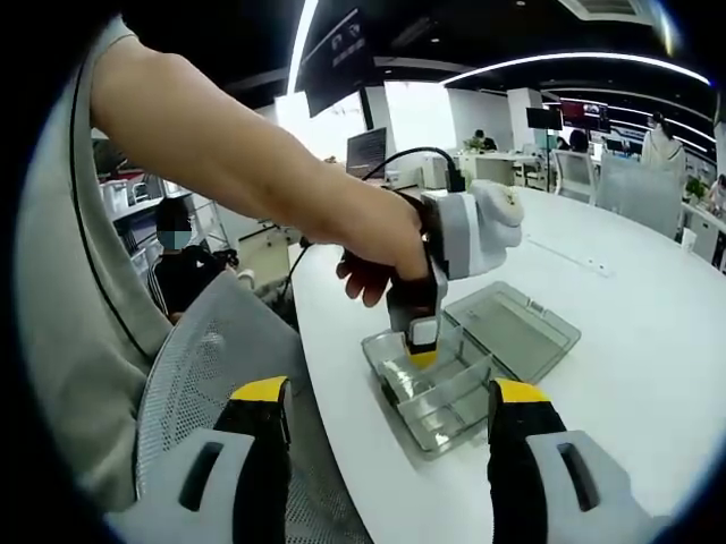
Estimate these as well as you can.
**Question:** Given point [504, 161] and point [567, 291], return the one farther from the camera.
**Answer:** Looks like point [504, 161].

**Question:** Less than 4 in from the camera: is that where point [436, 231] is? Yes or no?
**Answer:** No

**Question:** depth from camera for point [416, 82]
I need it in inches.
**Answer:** Approximately 146.3 in.

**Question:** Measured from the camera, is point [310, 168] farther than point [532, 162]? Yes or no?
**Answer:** No

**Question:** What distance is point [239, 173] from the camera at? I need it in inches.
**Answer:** 4.6 in, roughly.

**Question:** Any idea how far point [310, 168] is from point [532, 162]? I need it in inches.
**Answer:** That's roughly 178.9 in.

